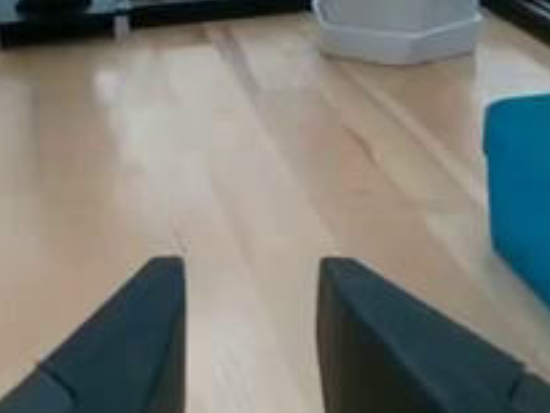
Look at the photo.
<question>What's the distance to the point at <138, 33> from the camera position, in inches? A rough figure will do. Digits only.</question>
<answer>29</answer>
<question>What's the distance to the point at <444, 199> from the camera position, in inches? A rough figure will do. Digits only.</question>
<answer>19</answer>
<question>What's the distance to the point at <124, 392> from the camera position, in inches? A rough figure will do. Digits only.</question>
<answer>3</answer>
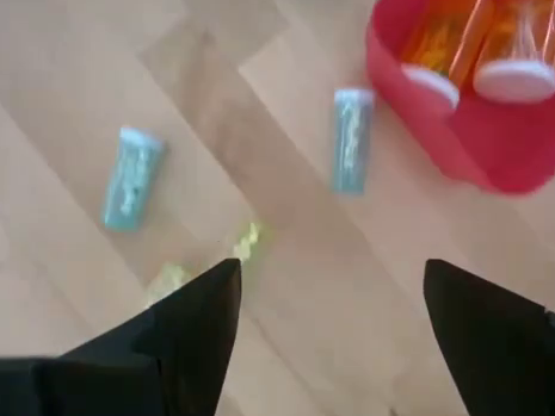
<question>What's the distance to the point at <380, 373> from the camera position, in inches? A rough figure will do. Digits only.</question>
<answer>10</answer>
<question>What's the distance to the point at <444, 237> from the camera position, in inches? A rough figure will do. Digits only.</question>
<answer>10</answer>
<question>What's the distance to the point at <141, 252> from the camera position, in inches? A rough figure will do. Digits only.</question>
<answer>11</answer>
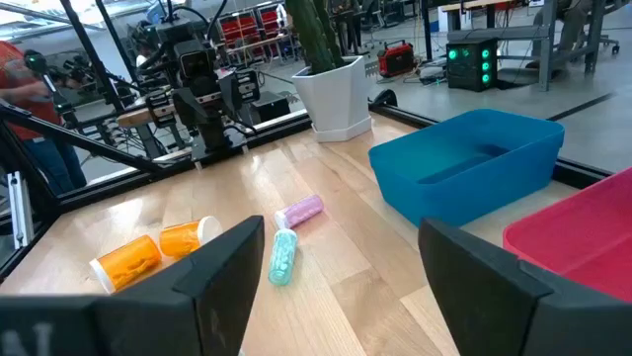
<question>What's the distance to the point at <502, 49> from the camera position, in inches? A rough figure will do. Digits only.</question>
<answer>148</answer>
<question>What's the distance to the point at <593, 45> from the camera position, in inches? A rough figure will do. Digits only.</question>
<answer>129</answer>
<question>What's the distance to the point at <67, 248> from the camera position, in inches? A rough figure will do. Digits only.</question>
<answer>20</answer>
